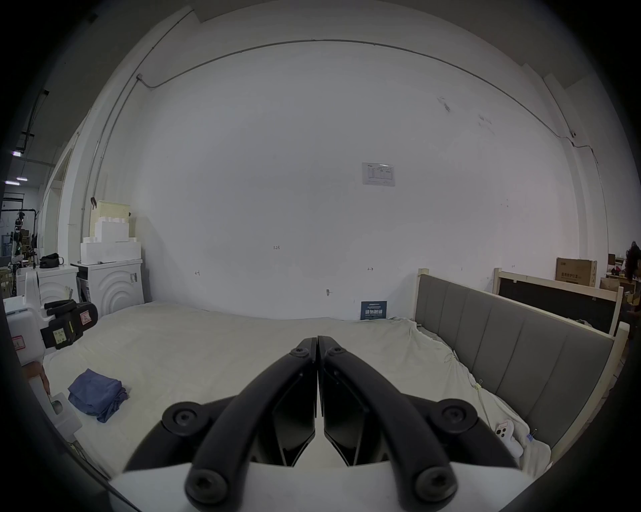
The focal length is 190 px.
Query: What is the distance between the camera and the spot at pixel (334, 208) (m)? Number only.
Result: 1.198
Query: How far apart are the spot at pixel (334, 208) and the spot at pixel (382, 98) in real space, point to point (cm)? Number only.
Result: 106.8
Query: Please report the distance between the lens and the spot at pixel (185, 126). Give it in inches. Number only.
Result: 46.6
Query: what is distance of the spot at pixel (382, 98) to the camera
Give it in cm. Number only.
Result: 113.7
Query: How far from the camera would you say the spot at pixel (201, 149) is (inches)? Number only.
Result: 47.0
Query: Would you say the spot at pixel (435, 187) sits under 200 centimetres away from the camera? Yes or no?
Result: Yes.
